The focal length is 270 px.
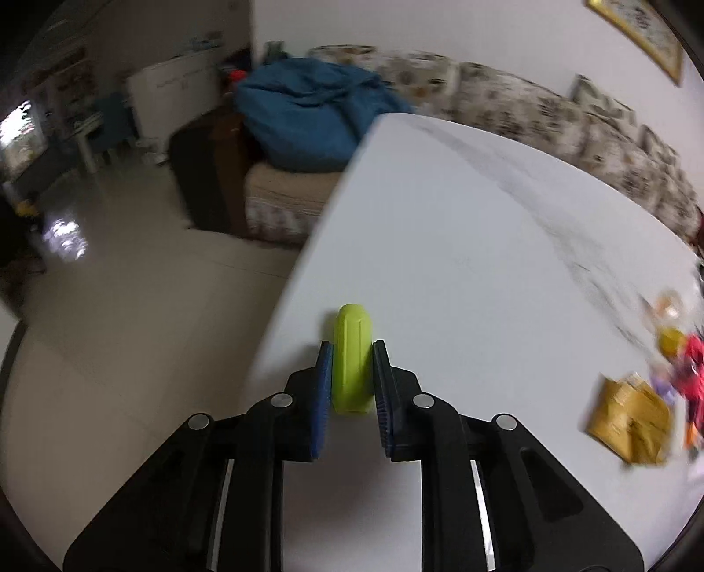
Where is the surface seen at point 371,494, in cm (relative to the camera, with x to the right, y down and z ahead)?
(0.8, 9.2, 9.3)

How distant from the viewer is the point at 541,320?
0.496ft

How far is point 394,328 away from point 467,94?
1.38 meters

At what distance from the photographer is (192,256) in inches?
42.27

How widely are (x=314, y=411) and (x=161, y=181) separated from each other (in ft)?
7.40

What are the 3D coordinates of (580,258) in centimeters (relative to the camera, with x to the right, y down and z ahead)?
(22.0, -2.7, 19.4)

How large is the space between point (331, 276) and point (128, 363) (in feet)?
3.49

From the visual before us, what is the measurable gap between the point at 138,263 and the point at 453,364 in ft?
4.84

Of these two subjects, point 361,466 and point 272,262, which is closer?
point 361,466

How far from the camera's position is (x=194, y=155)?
2.813 ft

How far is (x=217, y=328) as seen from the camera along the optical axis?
85.8 cm

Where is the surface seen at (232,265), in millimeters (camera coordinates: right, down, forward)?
(-493, -83, 1032)

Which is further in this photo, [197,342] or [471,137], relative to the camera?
[197,342]

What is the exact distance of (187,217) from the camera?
1.26 meters

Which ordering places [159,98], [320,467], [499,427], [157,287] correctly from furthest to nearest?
[159,98], [157,287], [320,467], [499,427]

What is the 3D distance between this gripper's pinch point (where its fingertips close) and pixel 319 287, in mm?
50

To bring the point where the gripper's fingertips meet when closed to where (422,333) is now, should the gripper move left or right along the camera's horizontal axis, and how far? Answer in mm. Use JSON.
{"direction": "right", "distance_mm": 38}

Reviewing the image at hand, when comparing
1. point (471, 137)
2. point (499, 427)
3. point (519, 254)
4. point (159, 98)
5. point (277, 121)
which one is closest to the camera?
point (499, 427)

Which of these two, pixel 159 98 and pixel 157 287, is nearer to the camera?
pixel 157 287

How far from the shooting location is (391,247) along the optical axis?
18.5 centimetres

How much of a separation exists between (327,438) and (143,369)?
39.63 inches

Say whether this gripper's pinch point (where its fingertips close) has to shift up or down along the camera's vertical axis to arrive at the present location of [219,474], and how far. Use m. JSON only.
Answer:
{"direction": "down", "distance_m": 0.020}

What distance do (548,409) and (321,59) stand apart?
5.057 ft

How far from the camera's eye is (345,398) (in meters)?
0.10

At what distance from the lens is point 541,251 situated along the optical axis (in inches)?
7.61

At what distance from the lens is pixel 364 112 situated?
794mm

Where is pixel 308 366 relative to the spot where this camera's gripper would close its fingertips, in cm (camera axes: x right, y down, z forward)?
(-2.3, 0.6, 0.1)
